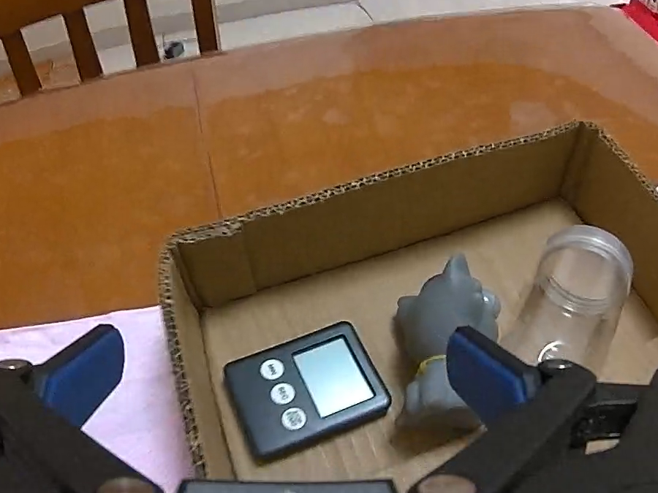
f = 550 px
For a robot that picked up the pink cloth at 140,422, which way would it carry it to reach the black digital timer, left or right in the frame?
right
The cardboard box at 246,284 stays where it is. Does the pink cloth at 140,422 need to be moved left or right to reach it?
right
From this view, does the black digital timer appear narrower than 0.13 m? True or false?
true
